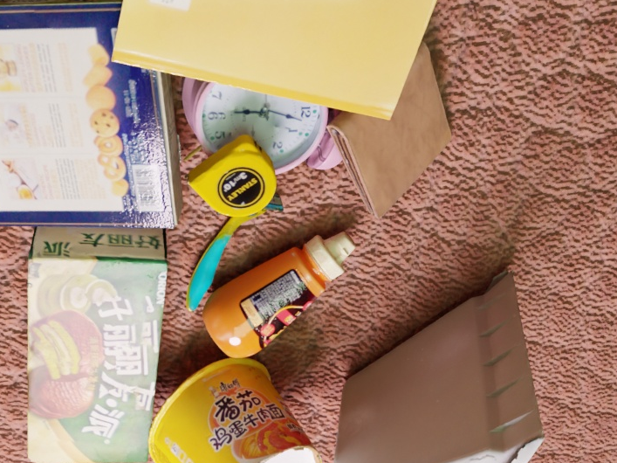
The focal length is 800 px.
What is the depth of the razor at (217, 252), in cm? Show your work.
Opposite edges: (279, 195), (186, 301)
Physical size across the line of sight ≈ 12.5 cm
Size in pixels = √((279 − 186)² + (301 − 195)²) = 141 px
Depth = focal length × physical size ÷ size in pixels = 800 × 12.5 ÷ 141 = 70.9 cm
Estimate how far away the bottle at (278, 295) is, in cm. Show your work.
Opposite edges: (213, 340), (350, 238)
Physical size across the line of sight ≈ 15.2 cm
Size in pixels = √((350 − 213)² + (340 − 238)²) = 171 px
Depth = focal length × physical size ÷ size in pixels = 800 × 15.2 ÷ 171 = 71.1 cm
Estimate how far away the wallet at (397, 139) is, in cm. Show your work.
Opposite edges: (422, 42), (374, 216)
Physical size across the line of sight ≈ 14.2 cm
Size in pixels = √((422 − 374)² + (216 − 42)²) = 180 px
Depth = focal length × physical size ÷ size in pixels = 800 × 14.2 ÷ 180 = 63.1 cm
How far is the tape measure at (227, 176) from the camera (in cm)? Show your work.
Opposite edges: (208, 204), (268, 156)
Physical size across the line of sight ≈ 5.8 cm
Size in pixels = √((268 − 208)² + (204 − 156)²) = 77 px
Depth = focal length × physical size ÷ size in pixels = 800 × 5.8 ÷ 77 = 60.3 cm
